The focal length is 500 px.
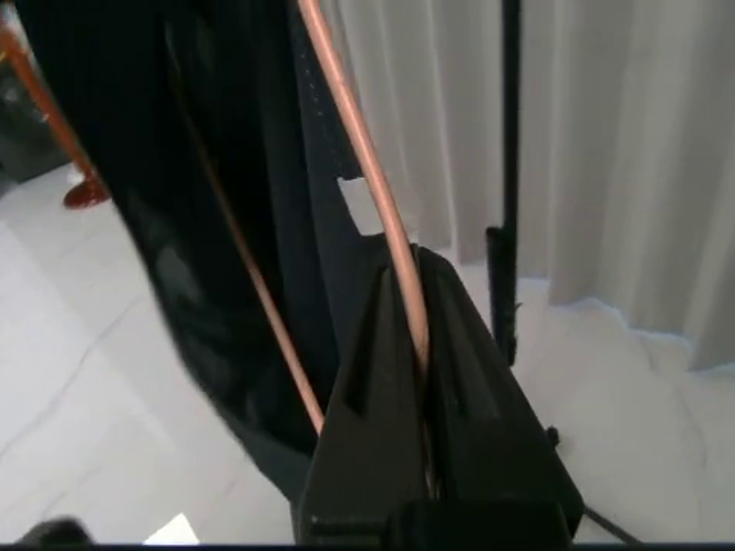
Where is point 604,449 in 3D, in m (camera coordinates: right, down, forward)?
(0.572, 0.420, 1.189)

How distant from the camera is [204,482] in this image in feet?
4.298

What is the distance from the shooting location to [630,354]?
136.9 cm

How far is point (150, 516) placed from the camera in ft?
4.152

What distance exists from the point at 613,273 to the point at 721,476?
1.874 feet

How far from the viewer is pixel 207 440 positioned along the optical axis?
140.6 centimetres

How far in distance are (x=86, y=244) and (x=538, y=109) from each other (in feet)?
7.059

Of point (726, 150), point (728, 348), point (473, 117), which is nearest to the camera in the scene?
point (726, 150)

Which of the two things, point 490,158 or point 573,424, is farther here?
point 490,158

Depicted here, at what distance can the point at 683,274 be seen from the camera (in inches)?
49.20

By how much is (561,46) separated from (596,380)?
2.804ft

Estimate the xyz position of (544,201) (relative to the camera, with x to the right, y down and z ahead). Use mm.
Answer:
(519, -218, 1455)

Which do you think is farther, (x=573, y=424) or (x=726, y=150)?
(x=573, y=424)

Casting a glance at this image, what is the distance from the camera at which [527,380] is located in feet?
4.531

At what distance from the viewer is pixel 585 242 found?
142.6 centimetres

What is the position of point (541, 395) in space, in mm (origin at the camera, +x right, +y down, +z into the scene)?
(467, 324, 1331)

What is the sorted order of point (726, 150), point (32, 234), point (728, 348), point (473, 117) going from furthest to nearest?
1. point (32, 234)
2. point (473, 117)
3. point (728, 348)
4. point (726, 150)

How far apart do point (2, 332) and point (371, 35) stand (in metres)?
1.889

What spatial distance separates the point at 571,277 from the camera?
59.21 inches

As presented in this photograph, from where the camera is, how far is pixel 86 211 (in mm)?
2657

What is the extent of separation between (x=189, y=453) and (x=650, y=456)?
3.913ft

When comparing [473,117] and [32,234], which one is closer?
[473,117]

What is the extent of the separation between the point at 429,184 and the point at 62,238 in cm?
194.0
